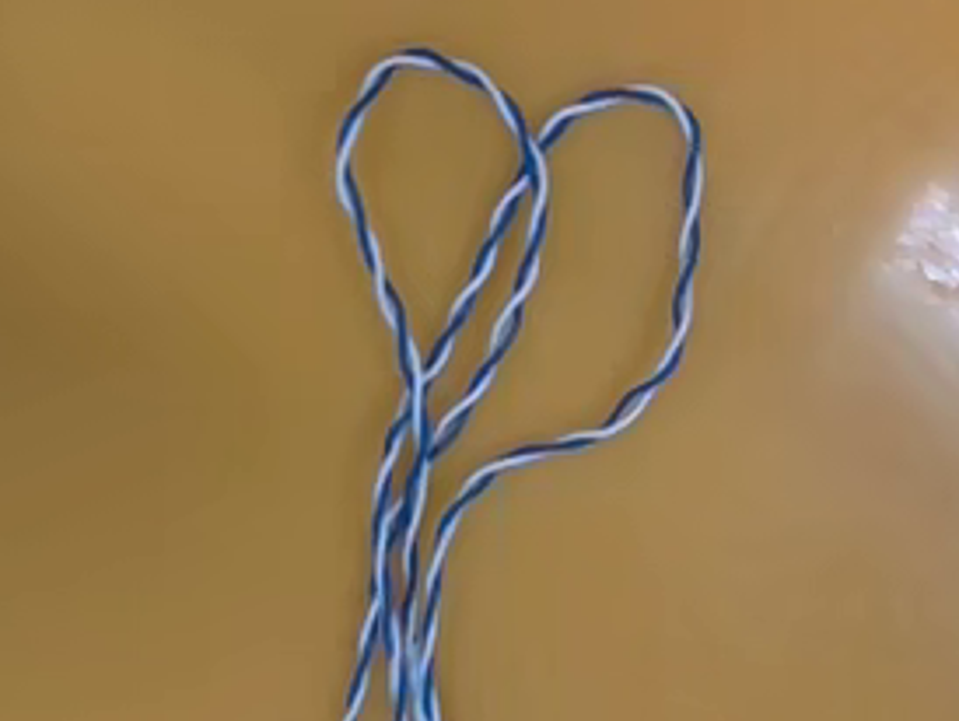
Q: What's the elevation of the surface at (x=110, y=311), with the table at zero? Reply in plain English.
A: It's 0 mm up.
